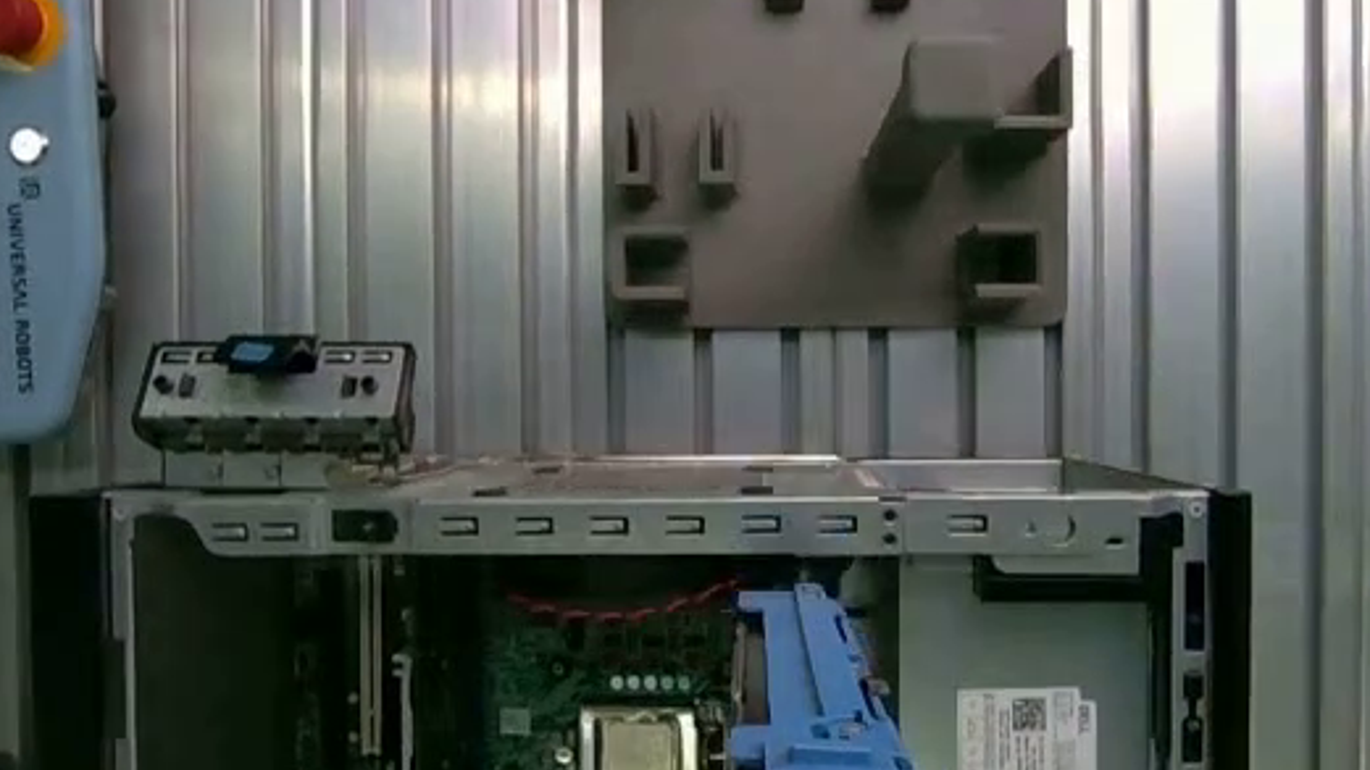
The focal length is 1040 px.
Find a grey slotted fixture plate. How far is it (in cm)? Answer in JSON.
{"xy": [842, 80], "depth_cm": 46.0}
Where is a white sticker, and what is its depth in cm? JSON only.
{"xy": [1024, 750], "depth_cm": 31.6}
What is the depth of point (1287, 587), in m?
0.472
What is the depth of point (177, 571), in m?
0.346
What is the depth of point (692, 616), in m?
0.457
